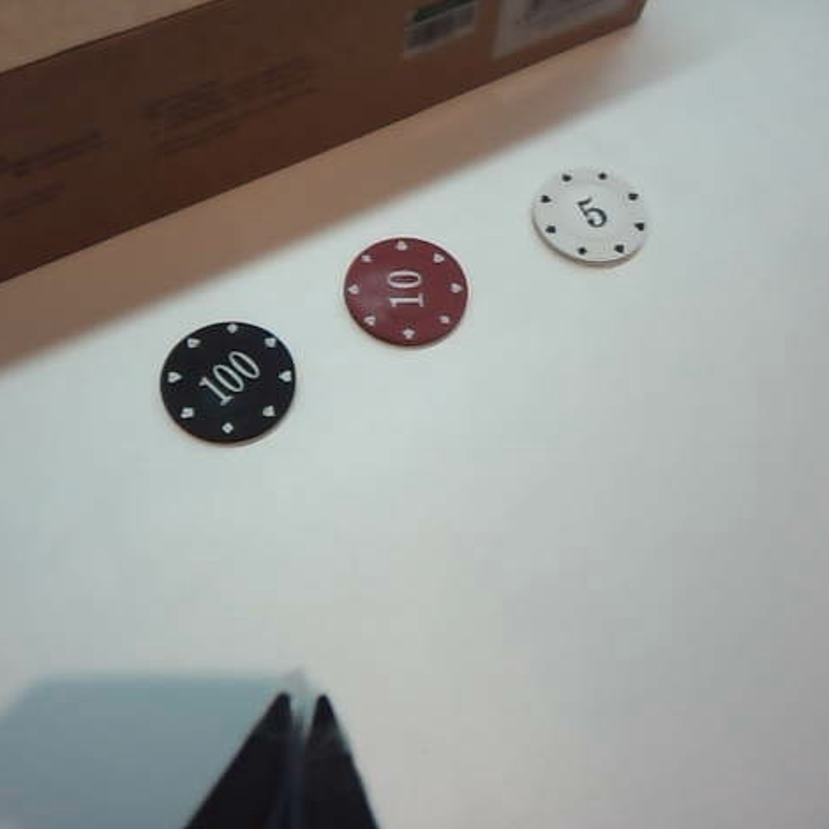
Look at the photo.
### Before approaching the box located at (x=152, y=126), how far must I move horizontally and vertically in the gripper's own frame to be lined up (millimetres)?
55 left and 39 up

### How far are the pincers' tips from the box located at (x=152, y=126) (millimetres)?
183

